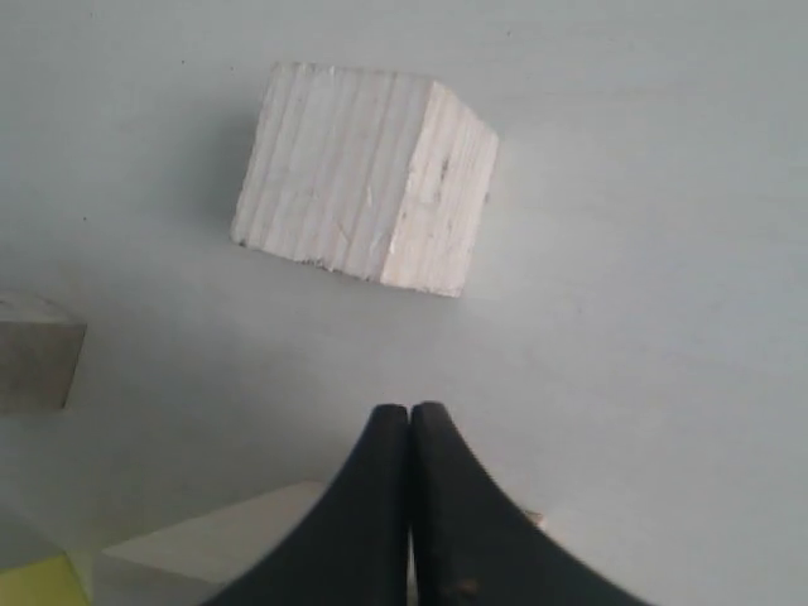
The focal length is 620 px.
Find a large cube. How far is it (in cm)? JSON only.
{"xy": [371, 163], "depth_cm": 14.9}
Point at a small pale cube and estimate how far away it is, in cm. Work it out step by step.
Position in the image: (41, 337)
Opposite edges: (42, 299), (42, 410)
Span in pixels = 410 - 299 = 111 px
Physical span ≈ 4.7 cm
Distance from the camera = focal length × physical span / span in pixels = 620 × 4.7 / 111 = 26.3 cm
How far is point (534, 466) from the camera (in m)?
0.173
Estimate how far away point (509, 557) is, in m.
0.069
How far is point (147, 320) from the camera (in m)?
0.247
